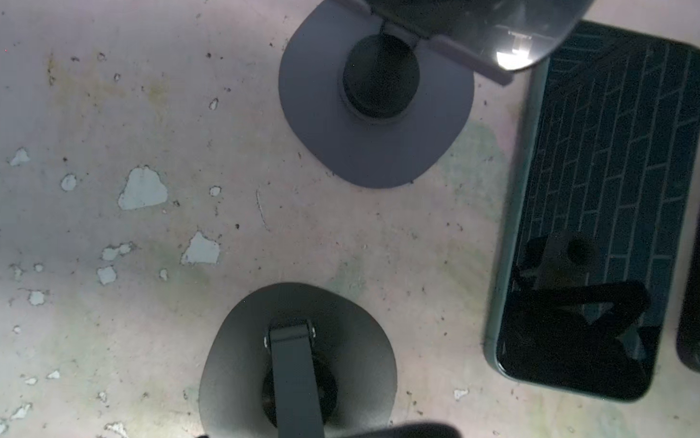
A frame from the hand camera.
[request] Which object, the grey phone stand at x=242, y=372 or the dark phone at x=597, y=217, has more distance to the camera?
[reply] dark phone
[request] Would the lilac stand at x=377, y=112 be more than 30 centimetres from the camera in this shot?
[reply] no
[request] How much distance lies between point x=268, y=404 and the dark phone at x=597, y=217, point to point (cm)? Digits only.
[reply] 16.3
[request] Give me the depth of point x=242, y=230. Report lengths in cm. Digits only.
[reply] 13.8
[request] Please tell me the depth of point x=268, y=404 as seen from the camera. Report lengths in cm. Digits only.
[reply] 12.7
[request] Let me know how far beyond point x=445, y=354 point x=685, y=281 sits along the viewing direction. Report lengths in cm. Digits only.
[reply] 2.2
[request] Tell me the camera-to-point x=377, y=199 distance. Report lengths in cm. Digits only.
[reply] 14.9
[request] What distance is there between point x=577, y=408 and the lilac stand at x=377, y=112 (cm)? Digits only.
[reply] 15.4
